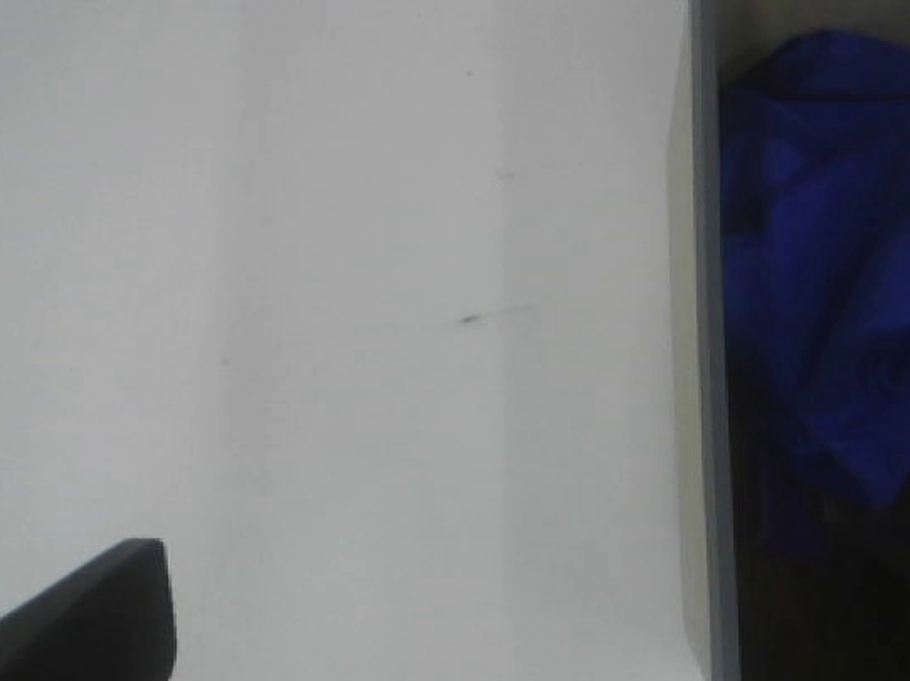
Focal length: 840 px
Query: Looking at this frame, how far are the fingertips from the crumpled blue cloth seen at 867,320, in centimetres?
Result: 30.1 cm.
